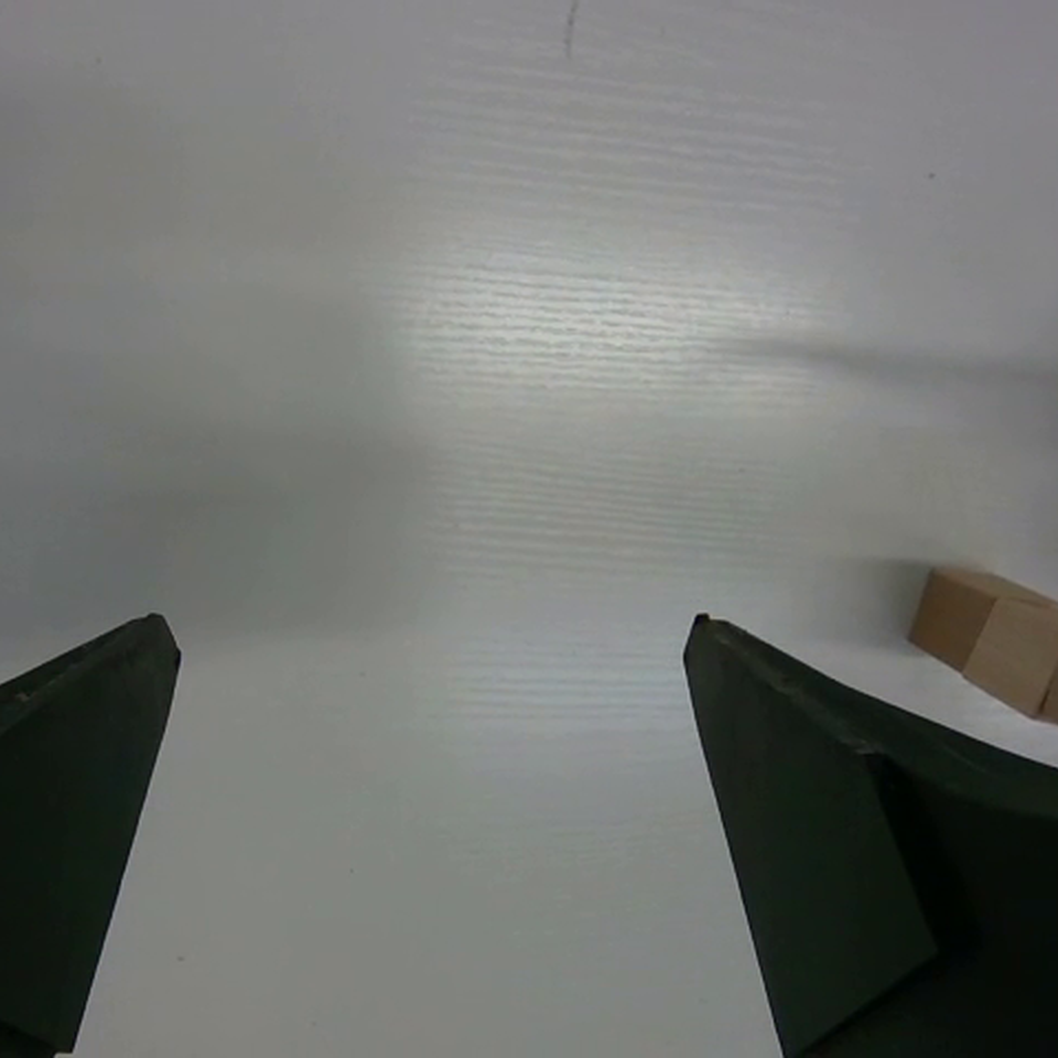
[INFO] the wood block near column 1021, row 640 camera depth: 27cm
